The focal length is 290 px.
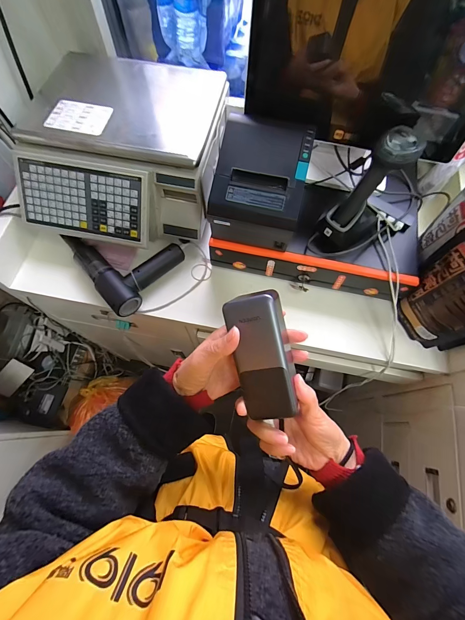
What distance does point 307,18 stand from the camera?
786 millimetres

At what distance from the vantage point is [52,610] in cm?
16.0

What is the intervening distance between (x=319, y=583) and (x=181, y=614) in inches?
4.44

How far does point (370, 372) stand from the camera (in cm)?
65.9

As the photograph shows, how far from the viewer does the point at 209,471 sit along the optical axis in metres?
0.384

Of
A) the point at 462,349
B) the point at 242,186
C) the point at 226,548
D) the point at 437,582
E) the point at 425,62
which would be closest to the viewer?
the point at 226,548

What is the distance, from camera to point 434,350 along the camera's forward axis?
588mm

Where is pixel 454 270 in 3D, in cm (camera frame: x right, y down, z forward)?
(36.7, -6.6, 47.7)

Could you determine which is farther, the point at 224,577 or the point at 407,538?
the point at 407,538

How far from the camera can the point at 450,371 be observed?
1.848ft

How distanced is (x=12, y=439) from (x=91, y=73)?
971 mm

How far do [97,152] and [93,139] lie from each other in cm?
2.3

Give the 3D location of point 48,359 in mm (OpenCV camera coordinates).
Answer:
(-734, 196, 1149)

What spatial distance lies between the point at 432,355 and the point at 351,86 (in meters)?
0.735

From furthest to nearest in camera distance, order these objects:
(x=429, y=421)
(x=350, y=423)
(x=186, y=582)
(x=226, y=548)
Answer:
(x=350, y=423), (x=429, y=421), (x=226, y=548), (x=186, y=582)

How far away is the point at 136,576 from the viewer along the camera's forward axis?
0.193 m

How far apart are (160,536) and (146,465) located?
7.9 cm

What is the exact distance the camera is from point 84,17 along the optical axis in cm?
56.7

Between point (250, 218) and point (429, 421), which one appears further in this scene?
point (429, 421)

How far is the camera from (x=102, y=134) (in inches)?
20.70

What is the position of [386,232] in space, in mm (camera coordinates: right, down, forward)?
(294, -149, 551)

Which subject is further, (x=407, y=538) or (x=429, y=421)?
(x=429, y=421)

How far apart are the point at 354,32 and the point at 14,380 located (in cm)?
155.3
